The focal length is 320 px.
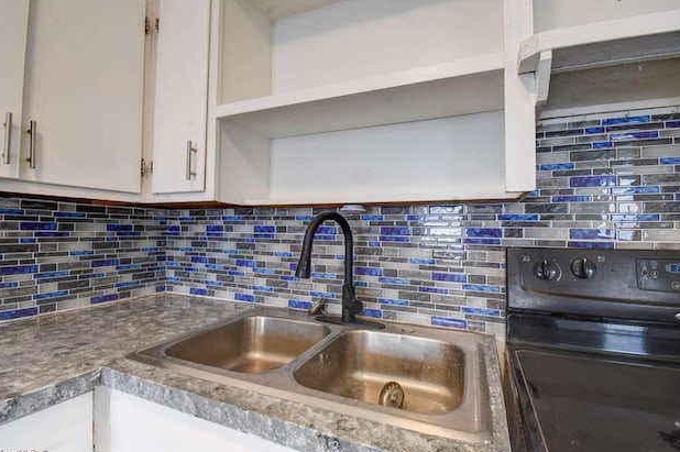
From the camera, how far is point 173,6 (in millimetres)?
1117

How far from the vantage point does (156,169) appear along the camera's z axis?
1113mm

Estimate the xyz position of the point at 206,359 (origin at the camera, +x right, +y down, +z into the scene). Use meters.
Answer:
(-0.41, 0.41, 0.97)

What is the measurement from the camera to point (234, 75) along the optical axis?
43.6 inches

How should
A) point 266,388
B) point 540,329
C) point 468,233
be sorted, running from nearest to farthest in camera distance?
point 266,388
point 540,329
point 468,233

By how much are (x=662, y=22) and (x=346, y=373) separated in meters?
1.03

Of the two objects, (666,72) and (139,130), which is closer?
(666,72)

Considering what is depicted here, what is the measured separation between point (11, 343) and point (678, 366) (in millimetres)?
1610

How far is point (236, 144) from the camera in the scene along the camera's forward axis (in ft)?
3.68

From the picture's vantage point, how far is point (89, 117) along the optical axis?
983 mm

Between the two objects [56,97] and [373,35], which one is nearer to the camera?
[56,97]

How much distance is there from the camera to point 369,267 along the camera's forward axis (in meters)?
1.11

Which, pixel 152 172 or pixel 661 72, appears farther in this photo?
pixel 152 172

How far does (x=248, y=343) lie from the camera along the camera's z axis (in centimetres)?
111

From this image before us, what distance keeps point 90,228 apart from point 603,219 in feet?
5.75

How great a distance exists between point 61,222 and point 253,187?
28.1 inches

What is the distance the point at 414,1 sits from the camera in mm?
1060

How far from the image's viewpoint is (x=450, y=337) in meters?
0.92

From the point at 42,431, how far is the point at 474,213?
3.79ft

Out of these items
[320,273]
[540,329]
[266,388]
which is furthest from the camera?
[320,273]

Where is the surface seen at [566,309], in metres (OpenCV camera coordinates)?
(0.59, 0.22, 0.82)

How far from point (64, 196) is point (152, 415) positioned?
0.71 meters

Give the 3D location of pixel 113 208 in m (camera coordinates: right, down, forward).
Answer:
(-0.95, -0.07, 1.33)
